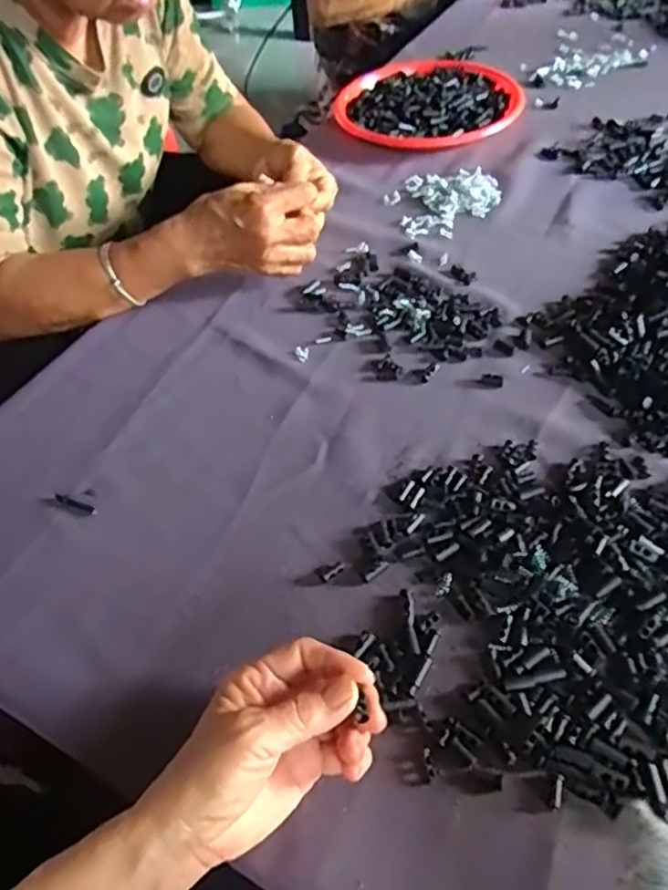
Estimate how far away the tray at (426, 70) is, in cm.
84.8
